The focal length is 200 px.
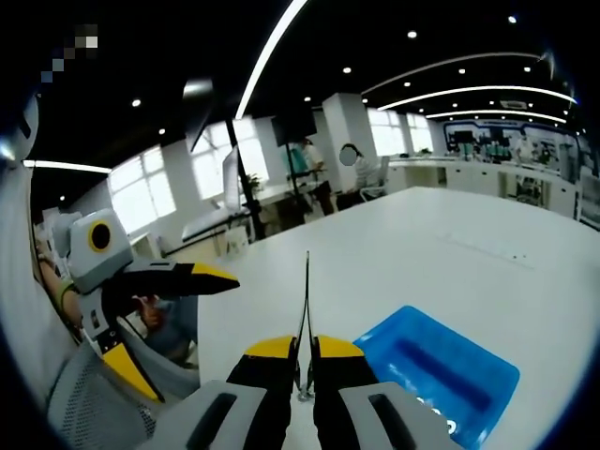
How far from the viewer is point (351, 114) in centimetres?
337.5

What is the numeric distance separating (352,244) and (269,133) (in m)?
4.29

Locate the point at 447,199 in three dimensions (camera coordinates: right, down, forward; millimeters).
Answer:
(626, -179, 674)

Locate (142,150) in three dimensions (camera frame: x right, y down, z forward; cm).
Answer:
(-342.0, -193.6, 288.6)

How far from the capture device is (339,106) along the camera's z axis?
3275 mm

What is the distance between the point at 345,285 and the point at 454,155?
601.3 cm

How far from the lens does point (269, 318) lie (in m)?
0.31

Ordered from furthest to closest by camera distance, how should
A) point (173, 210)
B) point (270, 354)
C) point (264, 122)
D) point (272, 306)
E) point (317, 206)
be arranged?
1. point (264, 122)
2. point (173, 210)
3. point (317, 206)
4. point (272, 306)
5. point (270, 354)

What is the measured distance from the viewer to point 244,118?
3.65 m

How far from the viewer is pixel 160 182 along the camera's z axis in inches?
127.81

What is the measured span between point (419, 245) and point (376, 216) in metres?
0.28

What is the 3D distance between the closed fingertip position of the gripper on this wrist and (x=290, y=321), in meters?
0.18

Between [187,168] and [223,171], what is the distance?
344.5 cm

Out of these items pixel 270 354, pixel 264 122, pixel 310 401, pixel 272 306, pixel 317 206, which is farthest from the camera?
pixel 264 122

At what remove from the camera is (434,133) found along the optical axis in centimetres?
497.9

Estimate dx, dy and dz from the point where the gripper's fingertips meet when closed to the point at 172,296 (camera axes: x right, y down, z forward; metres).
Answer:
(-0.134, -0.006, 0.036)

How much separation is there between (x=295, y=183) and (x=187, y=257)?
259.0cm

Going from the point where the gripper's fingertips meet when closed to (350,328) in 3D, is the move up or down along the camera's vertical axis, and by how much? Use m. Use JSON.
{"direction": "down", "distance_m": 0.062}

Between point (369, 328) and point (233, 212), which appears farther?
point (233, 212)

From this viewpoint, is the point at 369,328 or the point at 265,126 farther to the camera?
the point at 265,126

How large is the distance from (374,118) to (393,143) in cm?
89.8

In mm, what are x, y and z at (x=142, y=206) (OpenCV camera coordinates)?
(-3417, -723, 3161)

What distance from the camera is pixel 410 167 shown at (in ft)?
8.73

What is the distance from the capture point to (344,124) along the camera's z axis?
3.42m

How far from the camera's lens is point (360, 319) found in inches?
10.43

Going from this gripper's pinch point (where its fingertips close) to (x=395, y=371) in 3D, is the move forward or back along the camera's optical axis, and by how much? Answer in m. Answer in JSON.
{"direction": "forward", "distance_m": 0.041}

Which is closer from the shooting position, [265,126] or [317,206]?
[317,206]
